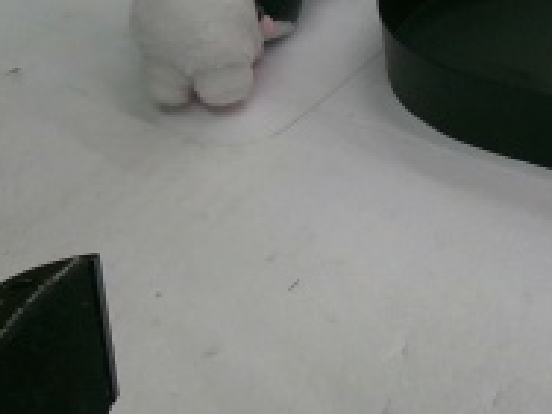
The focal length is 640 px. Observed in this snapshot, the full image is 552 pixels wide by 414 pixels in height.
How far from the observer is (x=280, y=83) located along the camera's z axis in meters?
0.286

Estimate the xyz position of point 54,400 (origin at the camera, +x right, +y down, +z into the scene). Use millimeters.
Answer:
(-27, 24, 80)

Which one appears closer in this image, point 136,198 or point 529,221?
point 529,221

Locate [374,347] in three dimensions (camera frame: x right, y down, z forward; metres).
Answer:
(0.028, 0.039, 0.174)

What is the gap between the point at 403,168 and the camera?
0.227 m

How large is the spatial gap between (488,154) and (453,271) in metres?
0.056

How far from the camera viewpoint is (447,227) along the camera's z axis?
201mm

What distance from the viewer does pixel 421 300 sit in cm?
18.2

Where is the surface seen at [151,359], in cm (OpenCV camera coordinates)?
(-3.6, 4.5, 18.9)

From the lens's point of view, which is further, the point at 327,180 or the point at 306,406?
the point at 327,180

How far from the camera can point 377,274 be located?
7.61 inches

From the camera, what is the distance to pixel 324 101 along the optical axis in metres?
0.269

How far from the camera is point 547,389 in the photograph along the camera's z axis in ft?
0.502

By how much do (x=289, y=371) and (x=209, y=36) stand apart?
13.7 cm

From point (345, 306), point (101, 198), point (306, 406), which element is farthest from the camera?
point (101, 198)

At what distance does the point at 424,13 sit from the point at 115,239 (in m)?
0.175

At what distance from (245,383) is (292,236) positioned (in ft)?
0.184

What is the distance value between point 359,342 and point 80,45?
0.816ft

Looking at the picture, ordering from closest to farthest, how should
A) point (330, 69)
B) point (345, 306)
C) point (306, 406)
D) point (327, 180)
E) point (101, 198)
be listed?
1. point (306, 406)
2. point (345, 306)
3. point (327, 180)
4. point (101, 198)
5. point (330, 69)

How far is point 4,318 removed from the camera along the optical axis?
0.243ft

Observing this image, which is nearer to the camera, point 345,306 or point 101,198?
point 345,306

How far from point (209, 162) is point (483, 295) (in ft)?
0.396

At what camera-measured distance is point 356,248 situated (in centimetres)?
20.3
